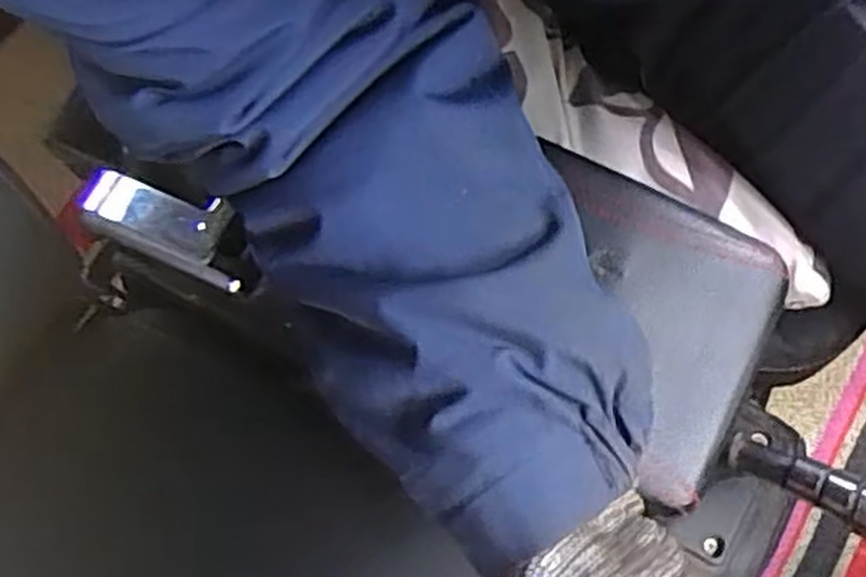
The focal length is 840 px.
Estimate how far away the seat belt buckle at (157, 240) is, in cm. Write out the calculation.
Endpoints: (78, 204), (258, 278)
True span ≈ 8.9 cm
Span in pixels = √((258 - 78)² + (278 - 204)²) = 195 px
Depth = focal length · true span / span in pixels = 840 · 8.9 / 195 = 38.3 cm
